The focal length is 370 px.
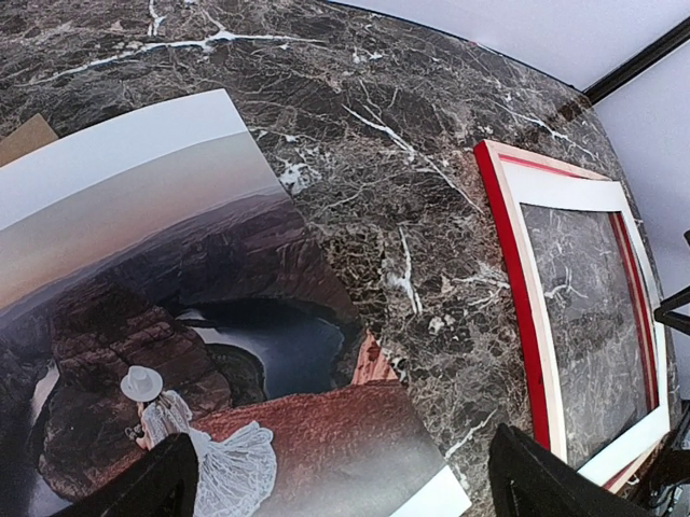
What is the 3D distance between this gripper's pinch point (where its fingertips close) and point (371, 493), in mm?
163

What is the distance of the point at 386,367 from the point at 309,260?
0.298ft

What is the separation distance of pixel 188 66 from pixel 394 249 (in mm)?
231

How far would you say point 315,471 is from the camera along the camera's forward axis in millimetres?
208

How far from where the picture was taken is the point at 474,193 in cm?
34.8

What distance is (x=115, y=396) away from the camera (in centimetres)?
17.8

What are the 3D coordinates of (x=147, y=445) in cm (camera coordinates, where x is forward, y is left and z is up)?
(17.7, 10.9, -10.7)

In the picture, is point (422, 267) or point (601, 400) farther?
point (601, 400)

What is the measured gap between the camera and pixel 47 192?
0.631ft

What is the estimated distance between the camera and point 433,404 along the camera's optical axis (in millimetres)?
261

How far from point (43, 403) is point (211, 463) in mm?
108

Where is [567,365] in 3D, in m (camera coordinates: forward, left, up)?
(0.336, -0.251, -0.115)

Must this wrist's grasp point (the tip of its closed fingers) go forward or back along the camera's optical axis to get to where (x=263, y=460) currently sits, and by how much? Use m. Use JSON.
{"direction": "forward", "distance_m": 0.107}

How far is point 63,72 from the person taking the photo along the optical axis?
21.8 centimetres

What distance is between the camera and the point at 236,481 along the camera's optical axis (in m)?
0.19

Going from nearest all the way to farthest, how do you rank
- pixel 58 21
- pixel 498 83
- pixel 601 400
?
pixel 58 21 < pixel 601 400 < pixel 498 83

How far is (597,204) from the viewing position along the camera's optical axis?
0.46 metres

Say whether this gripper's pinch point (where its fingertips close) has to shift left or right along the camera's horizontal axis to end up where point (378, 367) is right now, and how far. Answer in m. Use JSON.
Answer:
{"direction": "right", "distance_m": 0.027}

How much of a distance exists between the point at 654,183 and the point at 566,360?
55.9 centimetres

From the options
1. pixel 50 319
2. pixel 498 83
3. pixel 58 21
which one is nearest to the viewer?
pixel 50 319

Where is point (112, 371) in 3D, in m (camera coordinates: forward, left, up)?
(0.182, 0.130, -0.065)

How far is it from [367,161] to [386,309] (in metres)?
0.13

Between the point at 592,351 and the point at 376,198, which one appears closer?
the point at 376,198

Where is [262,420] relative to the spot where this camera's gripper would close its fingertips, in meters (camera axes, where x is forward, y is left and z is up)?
(0.115, 0.047, -0.043)

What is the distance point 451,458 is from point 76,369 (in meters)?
0.27

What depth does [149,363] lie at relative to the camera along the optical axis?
192 millimetres
